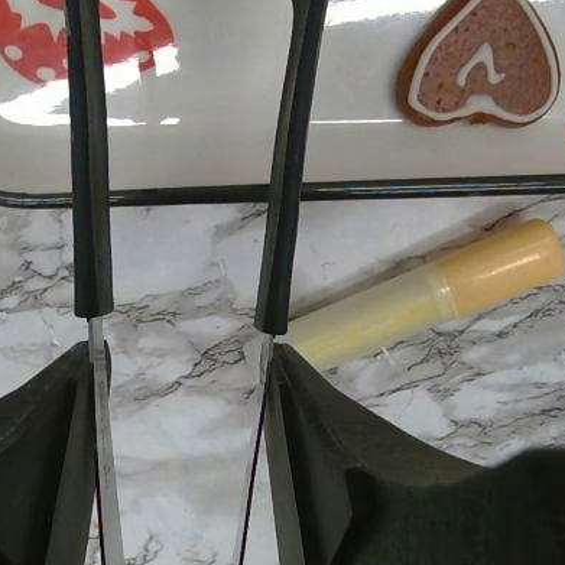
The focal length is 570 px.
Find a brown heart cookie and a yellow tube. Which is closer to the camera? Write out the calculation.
Brown heart cookie: at (484, 57), depth: about 17.5 cm
Yellow tube: at (437, 291), depth: about 20.1 cm
Compare the depths: 17.5 < 20.1
Answer: brown heart cookie
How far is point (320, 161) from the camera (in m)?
0.195
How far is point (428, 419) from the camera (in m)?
0.241
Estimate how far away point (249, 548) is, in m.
0.271
